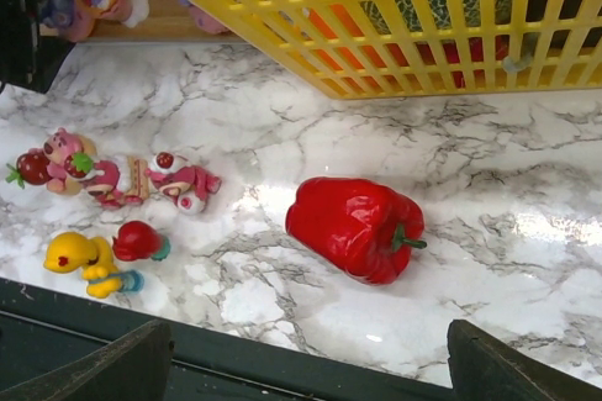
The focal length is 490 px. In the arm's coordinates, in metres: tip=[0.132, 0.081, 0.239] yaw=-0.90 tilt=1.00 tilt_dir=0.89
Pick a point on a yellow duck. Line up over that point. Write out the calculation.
Yellow duck: pixel (72, 252)
Where the gripper would land: (419, 319)
Error right in the picture ≈ -0.289 m
Error up in the picture ≈ 0.060 m
Picture right, in the arm's axes = (cos(yaw), sin(yaw)) = (cos(-0.90), sin(-0.90)) = (0.622, -0.783)
Picture up, in the arm's axes = (-sin(yaw), cos(yaw)) = (0.783, 0.622)
Move = error right · picture right + error up · picture up = -0.289 · (0.622, -0.783) + 0.060 · (0.783, 0.622) = (-0.133, 0.264) m
New position = tip + move = (0.132, 0.081) + (-0.133, 0.264) = (-0.001, 0.345) m
Length of the move = √((-0.133)² + 0.264²) = 0.296 m
Lined up already (within 0.02 m)? 0.296 ≥ 0.02, so no
